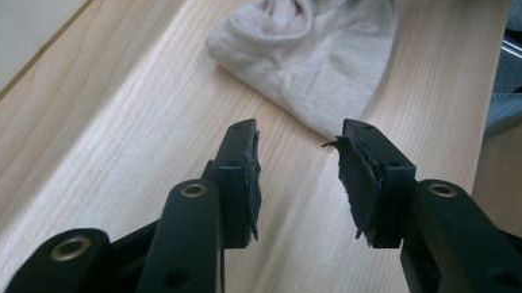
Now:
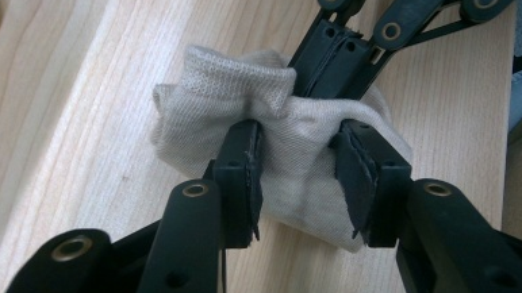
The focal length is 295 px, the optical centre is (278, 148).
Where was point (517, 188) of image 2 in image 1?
[478, 168]
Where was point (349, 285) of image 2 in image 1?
hidden
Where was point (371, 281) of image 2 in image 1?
hidden
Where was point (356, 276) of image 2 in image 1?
hidden
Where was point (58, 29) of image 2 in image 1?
out of view
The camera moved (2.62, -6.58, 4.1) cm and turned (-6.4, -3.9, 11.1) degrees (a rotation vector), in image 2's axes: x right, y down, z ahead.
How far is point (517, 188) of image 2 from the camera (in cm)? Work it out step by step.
In image 1: (478, 168)
Lens distortion: small
With the camera's turn undone = (478, 168) rotated by (6.4, 3.9, -11.1) degrees = (507, 92)
Disparity in y = 92 - 188 = -96 px
Pixels from centre = 92 - 148 = -56 px
Depth = (focal length · move down - pixels from centre · move ahead) / disparity = (295 · (-6.58) - (-56) · 4.1) / (-96) = (-1941.1 - (-229.6)) / (-96) = -1711.5 / (-96) = 17.8 cm
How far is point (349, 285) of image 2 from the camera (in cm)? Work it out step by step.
In image 1: hidden, so can't triangulate
Depth ≈ 11.7 cm
